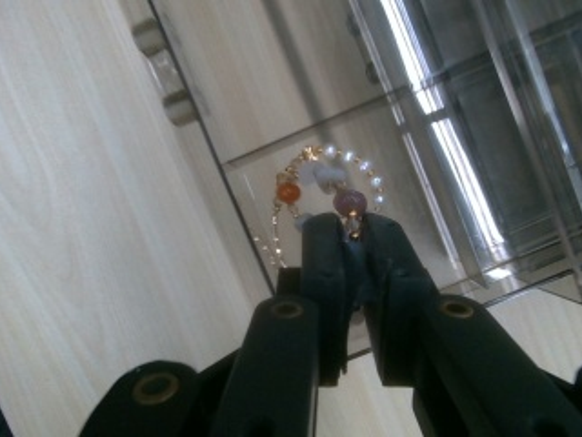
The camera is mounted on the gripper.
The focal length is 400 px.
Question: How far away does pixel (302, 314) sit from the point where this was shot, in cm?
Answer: I'd estimate 7.2 cm.

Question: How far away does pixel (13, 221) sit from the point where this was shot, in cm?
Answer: I'd estimate 21.9 cm.

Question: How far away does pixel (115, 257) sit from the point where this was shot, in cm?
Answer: I'd estimate 21.9 cm.

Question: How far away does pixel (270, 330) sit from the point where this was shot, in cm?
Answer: I'd estimate 6.8 cm.

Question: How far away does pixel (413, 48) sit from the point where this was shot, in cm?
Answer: I'd estimate 20.8 cm.

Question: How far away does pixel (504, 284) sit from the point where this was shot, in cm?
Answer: I'd estimate 21.5 cm.

